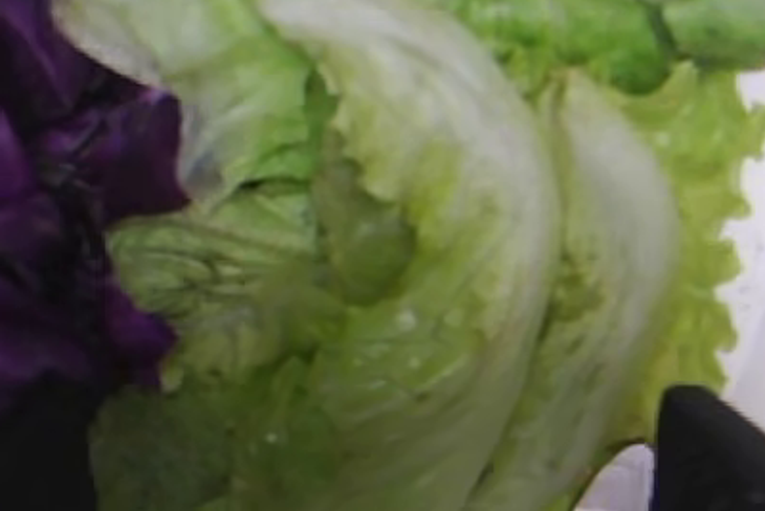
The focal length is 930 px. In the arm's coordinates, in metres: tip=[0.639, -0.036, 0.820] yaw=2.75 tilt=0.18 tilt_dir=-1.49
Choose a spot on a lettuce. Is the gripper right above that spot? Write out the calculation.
Lettuce: pixel (389, 324)
Going straight down, the gripper lands at: (375, 436)
Error right in the picture ≈ 0.002 m
Error up in the picture ≈ 0.015 m
Picture right, in the arm's axes = (cos(yaw), sin(yaw)) = (cos(2.75), sin(2.75)) = (-0.924, 0.382)
Picture up, in the arm's axes = (-sin(yaw), cos(yaw)) = (-0.382, -0.924)
Move = error right × picture right + error up × picture up = 0.002 × (-0.924, 0.382) + 0.015 × (-0.382, -0.924) = (-0.008, -0.013) m
Goal = tip + move = (0.639, -0.036) + (-0.008, -0.013) = (0.631, -0.049) m
Length of the move = √((-0.008)² + (-0.013)²) = 0.015 m
Lined up (within 0.02 m)? 0.015 < 0.02, so yes
